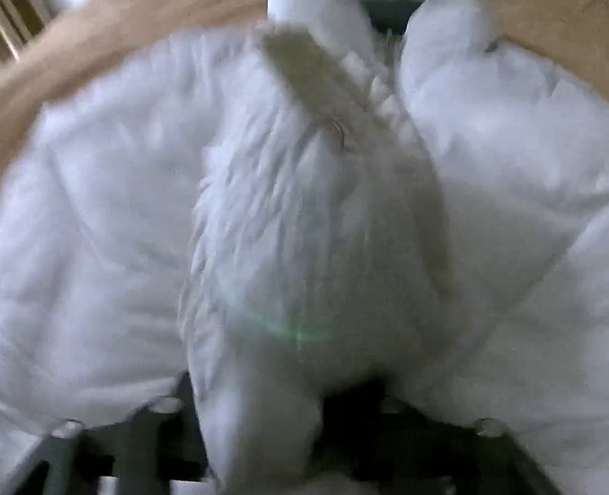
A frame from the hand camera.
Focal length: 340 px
Am I right that the surface at [68, 359] is closer to the camera than the surface at [251, 331], or not?
No.
Am I right that the surface at [206, 430] is closer to the camera than the surface at [127, 14], or not?
Yes.
Am I right that the surface at [159, 182] is closer to the camera than the surface at [316, 173], or not?
No.
